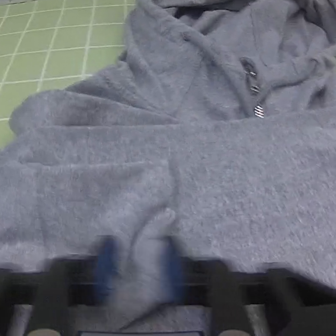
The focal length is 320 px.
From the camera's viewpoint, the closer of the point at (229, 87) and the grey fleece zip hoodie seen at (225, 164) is the grey fleece zip hoodie seen at (225, 164).
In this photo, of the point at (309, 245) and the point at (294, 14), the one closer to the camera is the point at (309, 245).
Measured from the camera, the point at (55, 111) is 6.9 inches away.
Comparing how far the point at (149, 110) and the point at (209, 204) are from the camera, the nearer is the point at (209, 204).
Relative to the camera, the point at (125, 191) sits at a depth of 6.6 inches.
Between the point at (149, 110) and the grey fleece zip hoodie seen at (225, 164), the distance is 2.4 inches.
